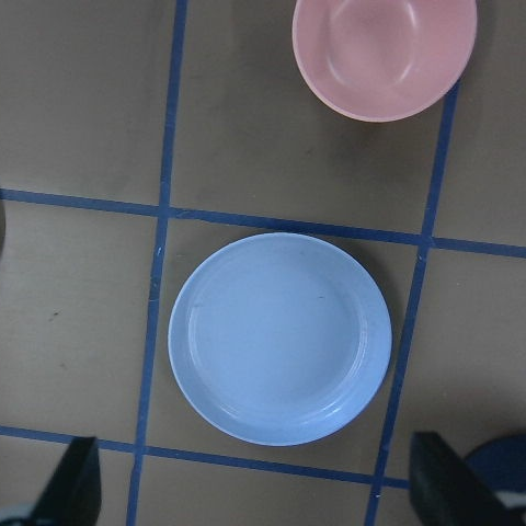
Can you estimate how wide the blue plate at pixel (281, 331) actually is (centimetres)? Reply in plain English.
I'd put it at 19.9 centimetres.
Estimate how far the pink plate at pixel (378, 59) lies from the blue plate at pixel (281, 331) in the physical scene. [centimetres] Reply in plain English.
approx 25.1 centimetres
